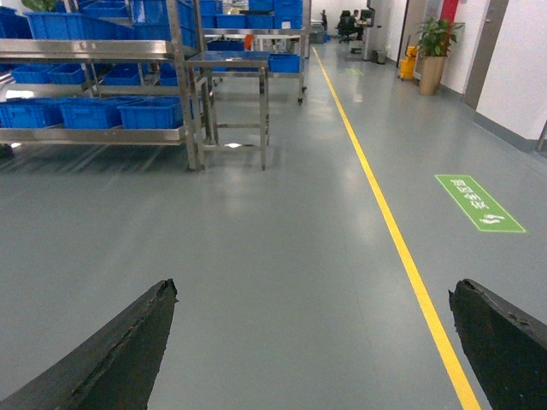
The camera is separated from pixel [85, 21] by 2.1 metres.
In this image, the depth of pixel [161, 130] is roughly 2.3 metres.
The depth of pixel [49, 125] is 2.4 metres.
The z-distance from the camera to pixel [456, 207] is 2.2 metres.
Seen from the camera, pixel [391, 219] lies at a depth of 2.0 metres.
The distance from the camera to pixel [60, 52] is 2.1 metres.
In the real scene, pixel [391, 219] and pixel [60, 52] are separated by 2.2 metres, point to point.
